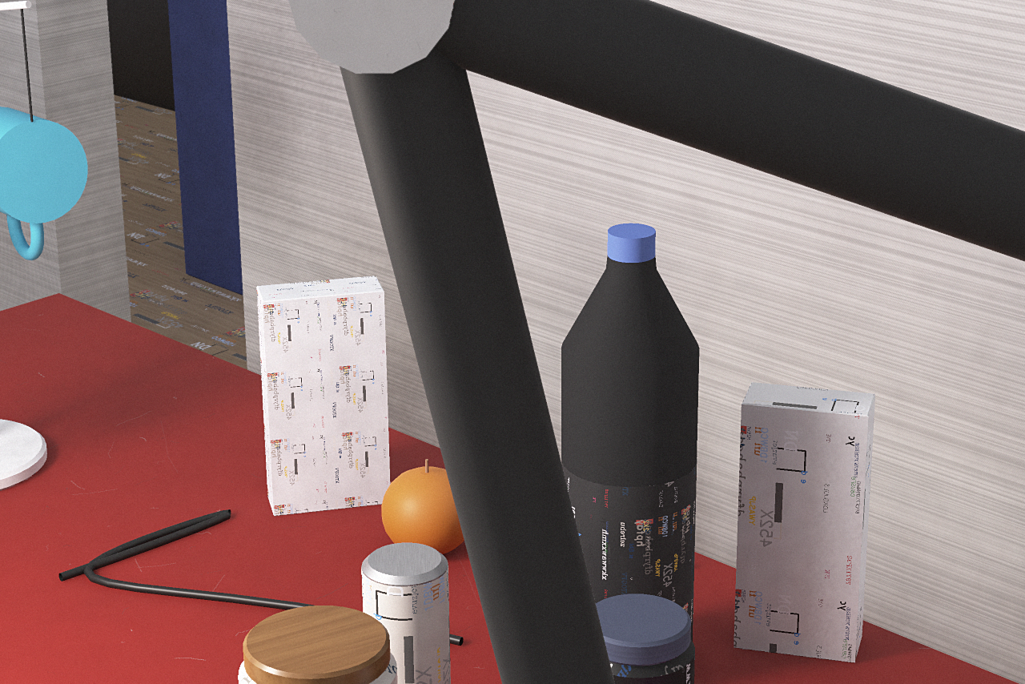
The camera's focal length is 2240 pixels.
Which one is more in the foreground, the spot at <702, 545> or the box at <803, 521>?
the box at <803, 521>
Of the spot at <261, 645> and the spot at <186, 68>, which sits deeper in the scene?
the spot at <186, 68>
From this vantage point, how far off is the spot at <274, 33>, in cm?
about 223 cm
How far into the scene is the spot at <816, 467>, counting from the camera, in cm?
about 147 cm
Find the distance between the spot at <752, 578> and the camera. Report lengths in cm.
about 151 cm
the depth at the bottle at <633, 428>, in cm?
about 140 cm
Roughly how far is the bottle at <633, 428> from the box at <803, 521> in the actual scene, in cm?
about 16 cm
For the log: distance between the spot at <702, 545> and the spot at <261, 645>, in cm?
about 83 cm
